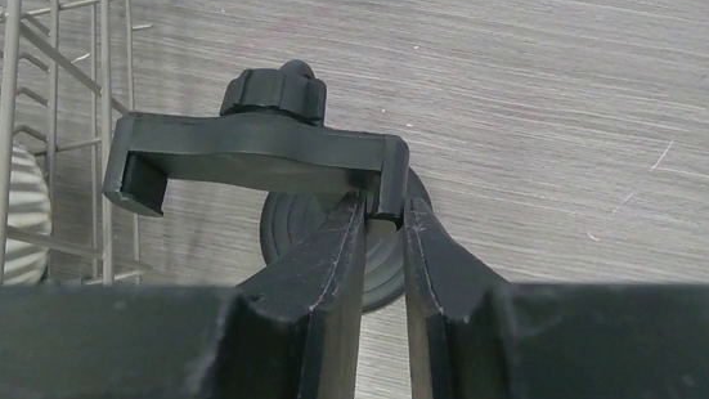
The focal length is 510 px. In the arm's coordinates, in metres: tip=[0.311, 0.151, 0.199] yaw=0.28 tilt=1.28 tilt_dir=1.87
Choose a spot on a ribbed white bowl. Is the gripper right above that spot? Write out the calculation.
Ribbed white bowl: pixel (31, 211)
Spot straight below the gripper: (382, 210)
Offset right in the image ≈ -0.174 m
Offset up in the image ≈ 0.024 m
Image right, in the arm's axes = (cos(yaw), sin(yaw)) = (cos(0.28), sin(0.28)) = (0.961, 0.276)
Image up, in the arm's axes = (-sin(yaw), cos(yaw)) = (-0.276, 0.961)
Move = offset right × image right + offset up × image up = -0.174 × (0.961, 0.276) + 0.024 × (-0.276, 0.961) = (-0.174, -0.025) m
Target = tip + move = (0.311, 0.151) + (-0.174, -0.025) = (0.137, 0.126) m
Length of the move = √((-0.174)² + (-0.025)²) = 0.176 m
Lined up (within 0.02 m)? 0.176 ≥ 0.02, so no
